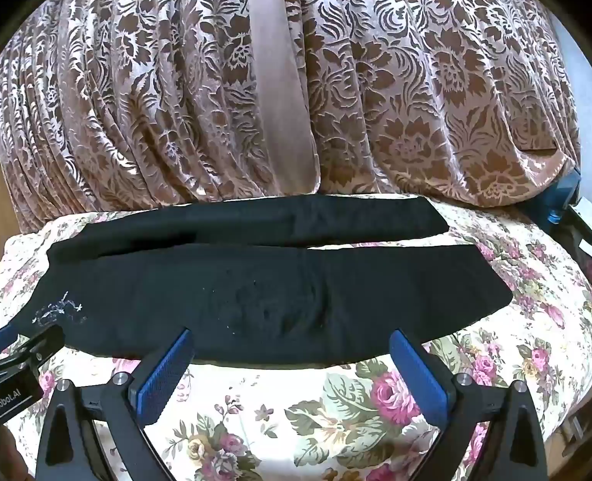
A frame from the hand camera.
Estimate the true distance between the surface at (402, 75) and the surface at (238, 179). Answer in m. 0.44
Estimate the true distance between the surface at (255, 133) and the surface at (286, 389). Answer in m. 0.52
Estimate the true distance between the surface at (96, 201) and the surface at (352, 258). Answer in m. 0.71
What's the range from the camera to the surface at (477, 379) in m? 0.16
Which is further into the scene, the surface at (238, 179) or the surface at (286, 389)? surface at (238, 179)
